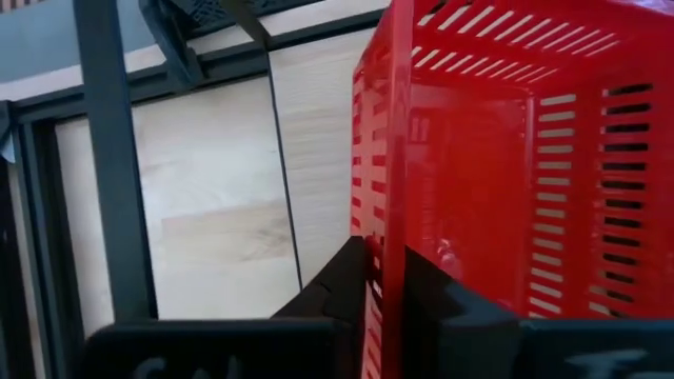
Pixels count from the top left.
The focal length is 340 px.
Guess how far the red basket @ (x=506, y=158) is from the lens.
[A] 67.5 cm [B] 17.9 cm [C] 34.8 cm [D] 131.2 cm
B
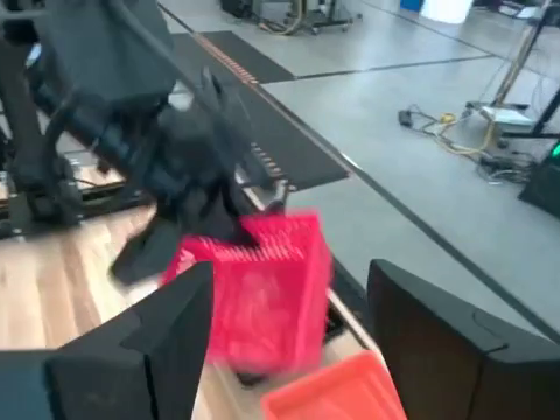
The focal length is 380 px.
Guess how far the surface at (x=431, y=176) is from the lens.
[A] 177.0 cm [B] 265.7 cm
B
